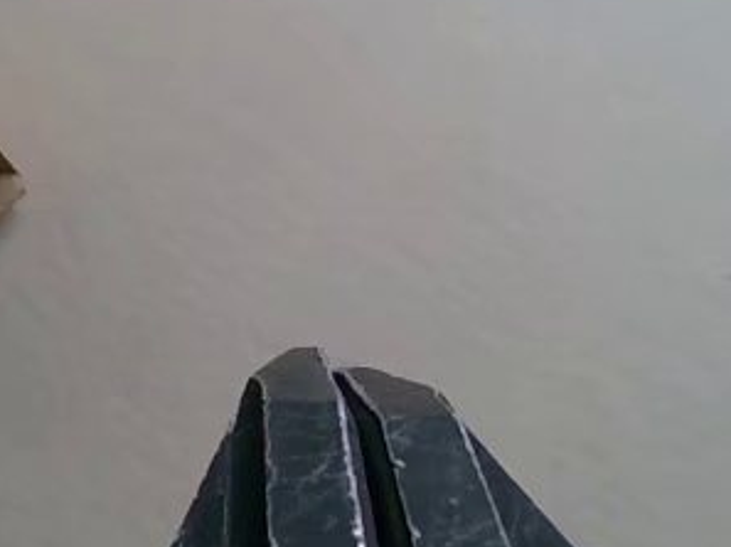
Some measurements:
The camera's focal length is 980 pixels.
Which is more close to camera, point 20,516 or point 675,378?
1. point 675,378 2. point 20,516
=> 2. point 20,516
Report the depth value at point 180,200.
1. 31.6 cm 2. 16.6 cm 3. 60.0 cm
=> 2. 16.6 cm
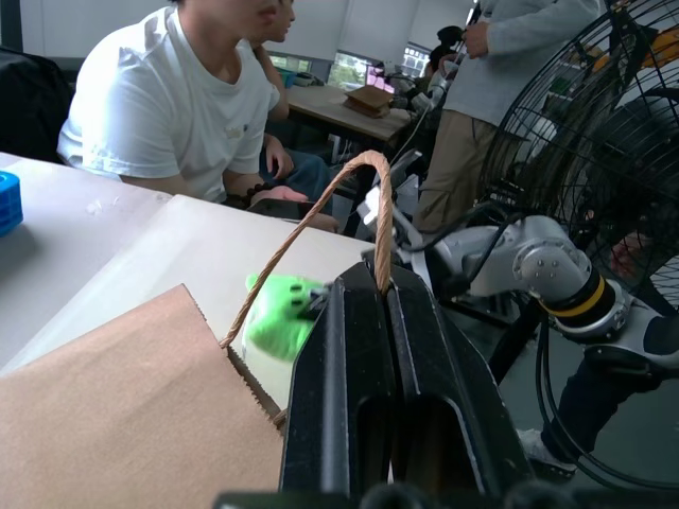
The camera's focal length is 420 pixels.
Which is more close to camera, point 239,203 or point 412,320?
1. point 239,203 2. point 412,320
=> 2. point 412,320
Report the depth value at point 660,348.
1. 33.8 cm 2. 10.3 cm 3. 22.7 cm 4. 15.3 cm
=> 1. 33.8 cm
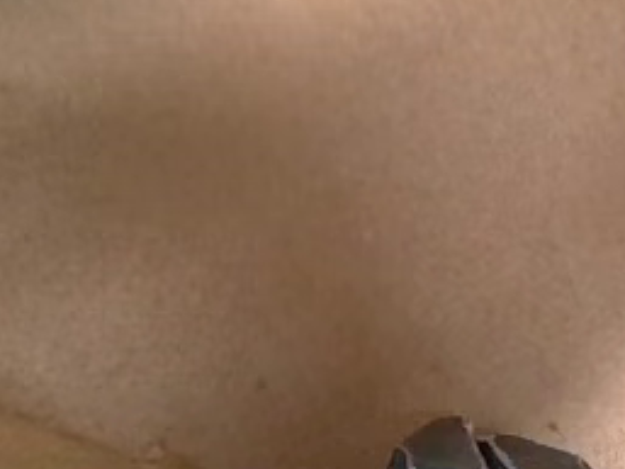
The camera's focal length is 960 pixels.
Report the depth value at point 23,188.
1. 11.4 cm 2. 4.9 cm 3. 3.2 cm 4. 7.5 cm
=> 1. 11.4 cm
